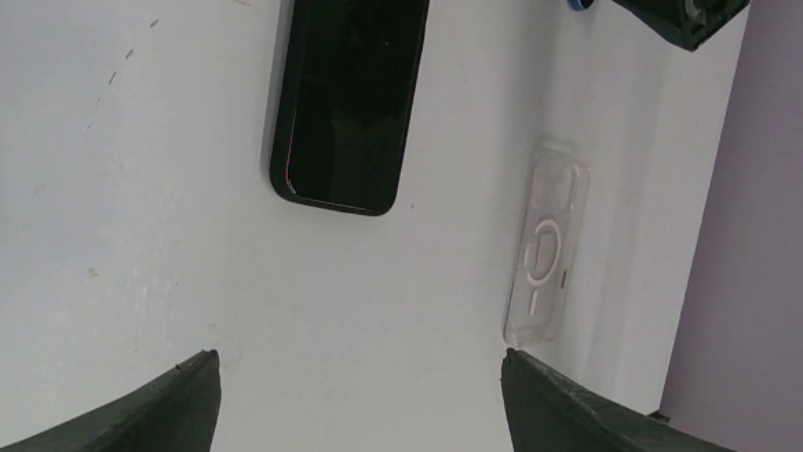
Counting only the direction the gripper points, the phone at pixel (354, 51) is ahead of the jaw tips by 17.0 cm.
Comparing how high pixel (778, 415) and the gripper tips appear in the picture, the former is lower.
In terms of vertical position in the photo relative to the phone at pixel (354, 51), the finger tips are further down.
